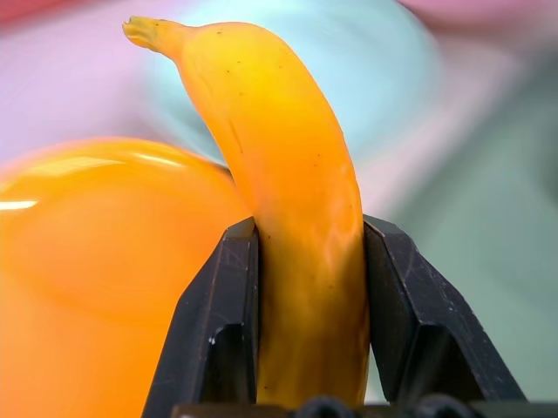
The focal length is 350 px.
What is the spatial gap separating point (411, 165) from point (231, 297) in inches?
6.91

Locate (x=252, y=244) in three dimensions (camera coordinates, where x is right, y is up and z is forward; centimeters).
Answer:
(-0.6, -0.7, 7.5)

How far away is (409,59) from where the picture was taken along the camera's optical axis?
240mm

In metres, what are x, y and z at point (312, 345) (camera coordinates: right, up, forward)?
(0.007, -0.029, 0.074)

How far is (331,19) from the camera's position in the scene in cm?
26.3

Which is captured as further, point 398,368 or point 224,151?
point 224,151

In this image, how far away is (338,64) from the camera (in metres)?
0.246

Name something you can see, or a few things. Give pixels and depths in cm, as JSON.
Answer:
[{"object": "banana", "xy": [291, 226], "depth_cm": 7.8}]

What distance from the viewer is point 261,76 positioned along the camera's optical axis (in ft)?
0.282

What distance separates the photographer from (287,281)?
0.076 meters

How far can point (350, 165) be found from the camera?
8.6 centimetres

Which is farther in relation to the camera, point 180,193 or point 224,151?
point 180,193

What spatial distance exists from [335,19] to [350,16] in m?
0.011

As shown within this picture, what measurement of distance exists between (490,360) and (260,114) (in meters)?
0.068

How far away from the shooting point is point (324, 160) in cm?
8.1

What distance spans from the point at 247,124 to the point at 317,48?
0.662 feet

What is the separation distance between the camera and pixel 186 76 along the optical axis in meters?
0.098

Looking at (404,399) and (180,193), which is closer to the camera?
(404,399)
